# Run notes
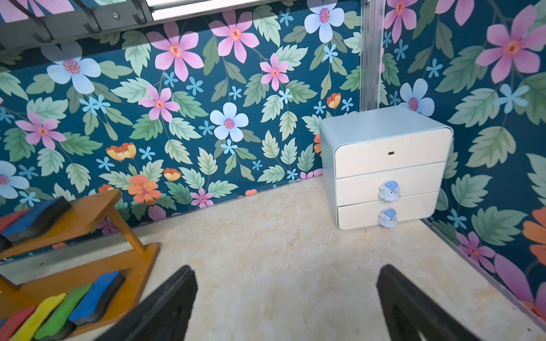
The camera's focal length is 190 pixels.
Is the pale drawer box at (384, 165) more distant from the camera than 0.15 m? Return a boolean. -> true
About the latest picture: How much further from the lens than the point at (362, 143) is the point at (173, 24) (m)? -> roughly 0.091 m
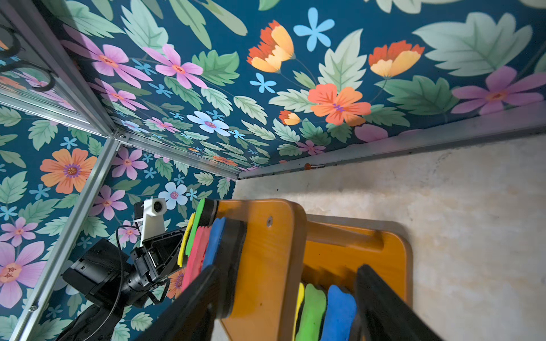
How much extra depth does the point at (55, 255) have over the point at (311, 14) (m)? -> roughly 0.362 m
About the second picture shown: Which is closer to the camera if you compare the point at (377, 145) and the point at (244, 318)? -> the point at (244, 318)
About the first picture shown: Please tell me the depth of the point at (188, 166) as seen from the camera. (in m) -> roughly 0.485 m
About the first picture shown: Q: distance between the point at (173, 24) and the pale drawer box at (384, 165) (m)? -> roughly 0.447 m
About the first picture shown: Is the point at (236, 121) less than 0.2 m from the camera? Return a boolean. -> false
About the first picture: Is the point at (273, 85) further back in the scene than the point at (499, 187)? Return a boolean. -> true
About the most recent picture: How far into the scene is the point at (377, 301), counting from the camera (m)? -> roughly 0.072 m
